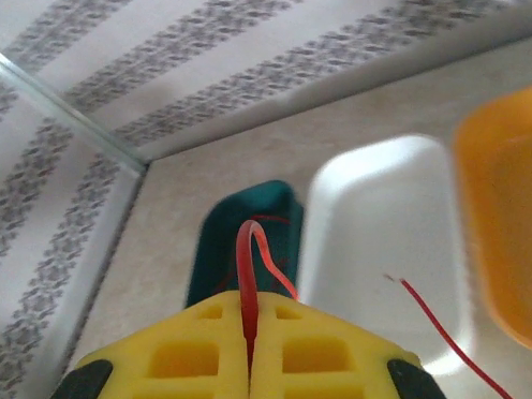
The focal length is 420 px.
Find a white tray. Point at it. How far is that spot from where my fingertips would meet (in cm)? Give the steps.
Where the fingertips would meet: pixel (245, 315), depth ≈ 9.3 cm
White tray: pixel (382, 205), depth ≈ 51.0 cm
Ahead = object depth − fingertip depth = 51.0 − 9.3 = 41.7 cm
Right of the fingertips ≈ 16.8 cm
Down from the fingertips ≈ 2.5 cm
Total distance = √(ahead² + right² + down²) = √(41.7² + 16.8² + 2.5²) = 45.0 cm
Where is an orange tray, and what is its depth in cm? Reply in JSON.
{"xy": [519, 146], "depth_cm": 43.8}
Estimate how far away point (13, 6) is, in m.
0.707
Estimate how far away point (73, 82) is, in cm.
84.0
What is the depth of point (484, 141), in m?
0.437
